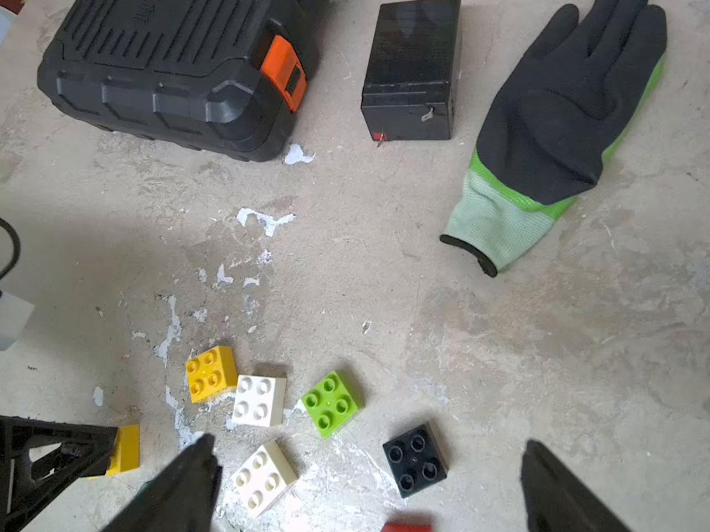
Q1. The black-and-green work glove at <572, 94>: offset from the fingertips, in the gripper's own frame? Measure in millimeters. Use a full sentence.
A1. In the end effector's own frame, reaching the black-and-green work glove at <572, 94> takes a move of 157 millimeters right, 61 millimeters up and 240 millimeters forward.

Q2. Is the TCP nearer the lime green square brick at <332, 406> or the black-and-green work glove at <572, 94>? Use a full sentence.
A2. If you compare the lime green square brick at <332, 406> and the black-and-green work glove, the one nearest the gripper jaws is the lime green square brick.

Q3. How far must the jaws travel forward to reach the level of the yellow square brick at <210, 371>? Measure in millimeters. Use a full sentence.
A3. Along where the gripper points, the separation between its tips and the yellow square brick at <210, 371> is 162 millimeters.

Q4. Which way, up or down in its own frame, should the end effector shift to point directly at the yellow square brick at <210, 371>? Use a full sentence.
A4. In the gripper's own frame, the vertical direction toward the yellow square brick at <210, 371> is down.

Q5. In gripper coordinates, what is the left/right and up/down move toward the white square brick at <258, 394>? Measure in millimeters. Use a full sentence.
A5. The alignment correction needed for the white square brick at <258, 394> in the gripper's frame is 77 millimeters left and 124 millimeters down.

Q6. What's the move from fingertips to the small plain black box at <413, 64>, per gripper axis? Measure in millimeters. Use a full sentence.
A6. In the tool frame, the small plain black box at <413, 64> is offset from the fingertips by 39 millimeters right, 79 millimeters up and 262 millimeters forward.

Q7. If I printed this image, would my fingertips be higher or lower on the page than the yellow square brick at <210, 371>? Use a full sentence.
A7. The fingertips are lower in the image.

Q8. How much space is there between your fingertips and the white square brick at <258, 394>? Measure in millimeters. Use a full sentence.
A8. Distance from the claw tips to the white square brick at <258, 394> is estimated at 203 millimeters.

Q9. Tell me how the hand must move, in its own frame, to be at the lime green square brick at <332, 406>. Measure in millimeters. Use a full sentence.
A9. The TCP reaches the lime green square brick at <332, 406> after a tool-frame translation of 22 millimeters left, 122 millimeters down and 128 millimeters forward.

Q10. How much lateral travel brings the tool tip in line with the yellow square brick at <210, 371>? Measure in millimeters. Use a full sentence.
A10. The left/right gap between the gripper fingers and the yellow square brick at <210, 371> measures 121 millimeters left.

